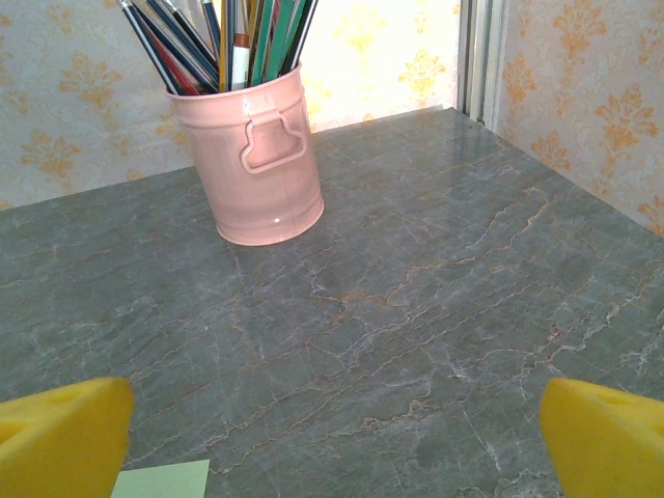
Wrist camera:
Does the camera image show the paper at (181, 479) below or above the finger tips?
Below.
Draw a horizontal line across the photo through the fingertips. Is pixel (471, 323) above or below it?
Above.
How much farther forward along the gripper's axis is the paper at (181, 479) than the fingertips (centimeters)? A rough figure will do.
5 cm.
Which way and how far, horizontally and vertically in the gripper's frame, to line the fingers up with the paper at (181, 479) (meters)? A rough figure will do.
Left 0.07 m, down 0.10 m.
